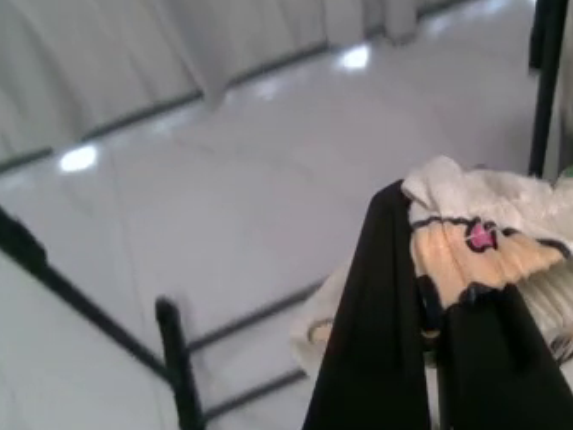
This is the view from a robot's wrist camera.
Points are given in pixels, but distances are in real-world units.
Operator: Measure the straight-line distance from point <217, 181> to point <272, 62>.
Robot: 0.41 meters
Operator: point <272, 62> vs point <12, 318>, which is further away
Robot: Point <272, 62>
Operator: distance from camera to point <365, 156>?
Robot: 1.31 meters
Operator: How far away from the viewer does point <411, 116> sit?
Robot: 1.36 meters
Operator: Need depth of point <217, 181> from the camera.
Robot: 1.37 meters
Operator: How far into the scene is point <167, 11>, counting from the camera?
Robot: 1.35 meters
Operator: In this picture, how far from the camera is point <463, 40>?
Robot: 1.49 meters
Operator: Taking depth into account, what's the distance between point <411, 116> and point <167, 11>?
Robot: 0.63 meters
